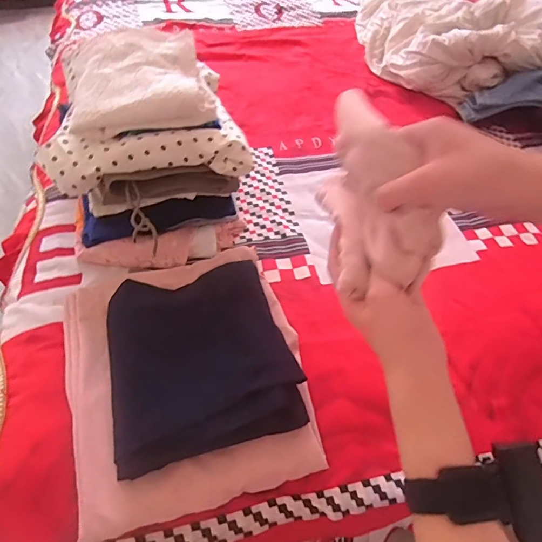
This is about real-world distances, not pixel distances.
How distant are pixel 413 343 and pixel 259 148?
688 mm

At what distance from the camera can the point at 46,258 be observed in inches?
27.38

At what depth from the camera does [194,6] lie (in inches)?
55.08

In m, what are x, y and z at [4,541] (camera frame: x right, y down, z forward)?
(-0.300, 0.304, 0.461)

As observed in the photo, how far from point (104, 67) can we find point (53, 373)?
46.5 centimetres

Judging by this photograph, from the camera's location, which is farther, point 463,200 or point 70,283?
point 70,283

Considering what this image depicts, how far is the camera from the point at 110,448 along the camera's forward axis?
454 mm

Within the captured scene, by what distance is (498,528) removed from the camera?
30.1cm

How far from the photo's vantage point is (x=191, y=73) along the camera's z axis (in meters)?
0.662

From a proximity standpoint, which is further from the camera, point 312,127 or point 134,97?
point 312,127

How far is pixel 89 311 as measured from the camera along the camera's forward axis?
0.578 m

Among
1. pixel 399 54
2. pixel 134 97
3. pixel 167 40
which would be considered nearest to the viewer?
pixel 134 97

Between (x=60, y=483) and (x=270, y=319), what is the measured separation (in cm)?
32.3

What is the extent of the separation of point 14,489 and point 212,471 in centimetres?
22.9

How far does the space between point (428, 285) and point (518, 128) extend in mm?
558

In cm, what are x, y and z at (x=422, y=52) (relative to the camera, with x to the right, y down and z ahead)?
(37.9, -54.6, 102.1)

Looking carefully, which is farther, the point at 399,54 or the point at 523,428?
the point at 399,54

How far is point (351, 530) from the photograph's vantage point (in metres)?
0.510

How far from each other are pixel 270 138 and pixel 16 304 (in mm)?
609

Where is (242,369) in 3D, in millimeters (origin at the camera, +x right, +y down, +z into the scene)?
(-38, 130, 540)

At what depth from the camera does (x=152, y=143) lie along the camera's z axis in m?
0.593

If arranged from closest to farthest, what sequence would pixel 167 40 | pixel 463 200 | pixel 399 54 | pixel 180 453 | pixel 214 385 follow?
pixel 463 200 < pixel 180 453 < pixel 214 385 < pixel 167 40 < pixel 399 54

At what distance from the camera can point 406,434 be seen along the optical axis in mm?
311
